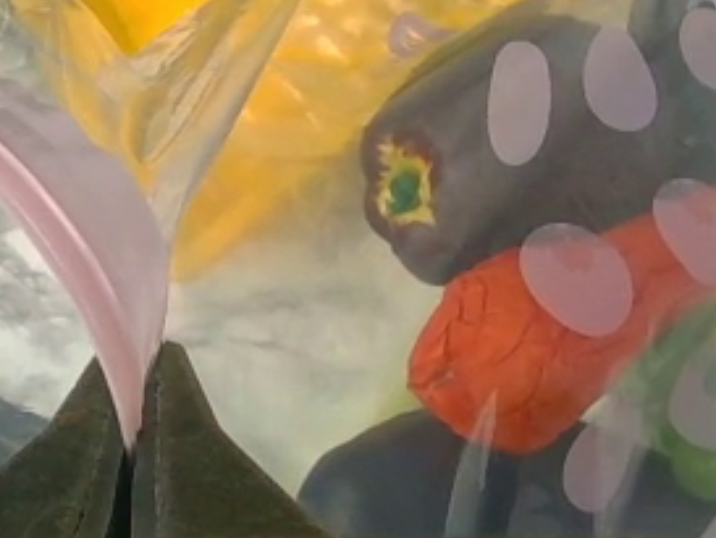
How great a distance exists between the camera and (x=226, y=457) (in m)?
0.099

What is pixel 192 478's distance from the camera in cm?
9.2

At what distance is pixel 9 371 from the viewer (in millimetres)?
573

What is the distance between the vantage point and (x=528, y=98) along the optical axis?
0.760ft

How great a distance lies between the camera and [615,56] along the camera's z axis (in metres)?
0.246

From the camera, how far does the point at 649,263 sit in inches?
9.36

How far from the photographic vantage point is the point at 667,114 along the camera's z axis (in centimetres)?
25.0

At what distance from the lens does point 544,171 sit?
23.1 centimetres

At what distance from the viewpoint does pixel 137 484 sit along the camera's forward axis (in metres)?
0.093
